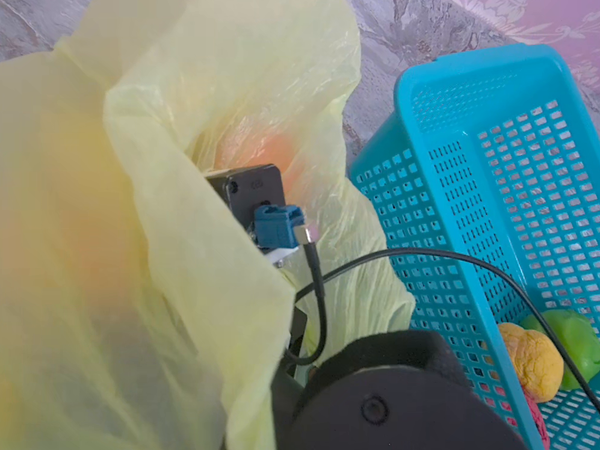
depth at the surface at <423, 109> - 37 centimeters
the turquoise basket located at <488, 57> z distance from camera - 36 centimeters
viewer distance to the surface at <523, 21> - 63 centimeters
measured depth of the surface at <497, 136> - 48 centimeters
